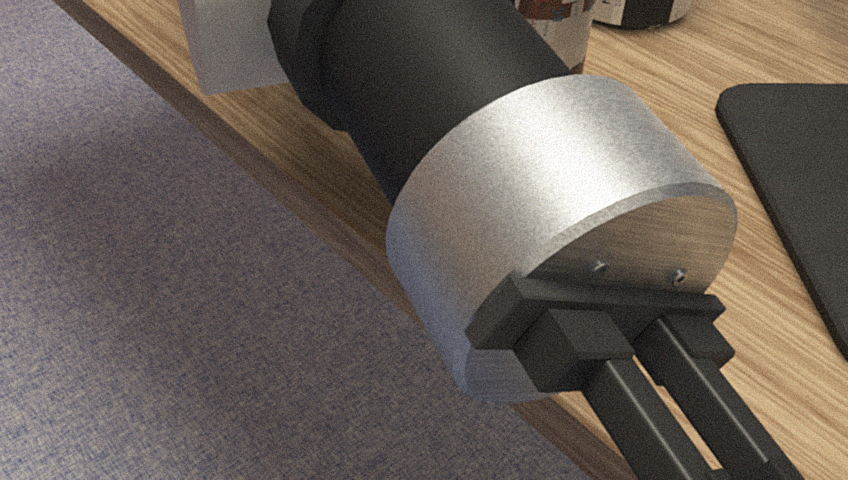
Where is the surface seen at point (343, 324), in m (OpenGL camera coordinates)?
(-0.136, -0.143, -1.442)

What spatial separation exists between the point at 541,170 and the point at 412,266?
1.65 inches

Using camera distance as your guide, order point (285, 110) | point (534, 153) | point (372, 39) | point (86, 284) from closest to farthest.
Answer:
point (534, 153) < point (372, 39) < point (285, 110) < point (86, 284)

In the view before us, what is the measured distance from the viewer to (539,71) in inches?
8.73

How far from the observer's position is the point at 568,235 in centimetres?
18.0

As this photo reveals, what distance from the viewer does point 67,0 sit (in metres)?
0.592

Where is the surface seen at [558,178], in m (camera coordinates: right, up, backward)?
(0.029, 0.013, -0.187)

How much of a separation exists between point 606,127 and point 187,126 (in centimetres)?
175.7

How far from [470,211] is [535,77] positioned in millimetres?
47

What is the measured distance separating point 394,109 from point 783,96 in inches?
13.25

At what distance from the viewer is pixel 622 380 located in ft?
0.595

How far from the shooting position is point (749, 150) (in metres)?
0.446

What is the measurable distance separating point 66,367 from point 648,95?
114.1 centimetres

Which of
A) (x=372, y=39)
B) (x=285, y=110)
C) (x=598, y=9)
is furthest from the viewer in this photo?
(x=598, y=9)

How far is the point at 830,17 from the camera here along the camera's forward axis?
0.580 m

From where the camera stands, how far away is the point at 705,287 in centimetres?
23.1

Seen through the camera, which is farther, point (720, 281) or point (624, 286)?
point (720, 281)

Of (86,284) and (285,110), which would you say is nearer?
(285,110)

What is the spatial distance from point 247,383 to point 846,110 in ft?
3.447

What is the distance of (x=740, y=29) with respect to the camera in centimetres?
56.3

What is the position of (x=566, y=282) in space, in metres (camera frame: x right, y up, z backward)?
(0.032, -0.010, -0.192)

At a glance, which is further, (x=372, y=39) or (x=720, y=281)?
(x=720, y=281)

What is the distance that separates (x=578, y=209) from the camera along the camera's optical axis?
181 millimetres
